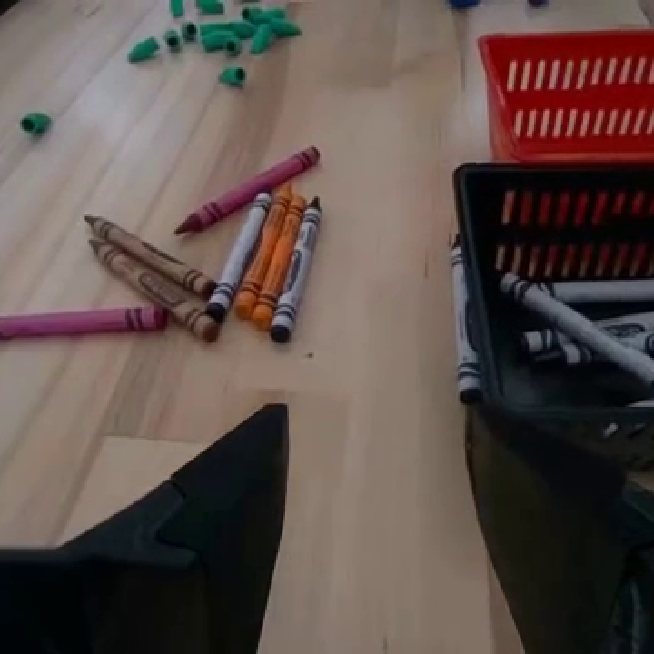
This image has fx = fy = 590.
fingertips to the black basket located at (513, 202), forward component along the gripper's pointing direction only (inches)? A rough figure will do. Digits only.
5
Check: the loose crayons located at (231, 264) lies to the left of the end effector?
Yes
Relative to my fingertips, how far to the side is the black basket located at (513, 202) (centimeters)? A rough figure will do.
right 6
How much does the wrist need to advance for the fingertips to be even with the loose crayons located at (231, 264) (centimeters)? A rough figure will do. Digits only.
16
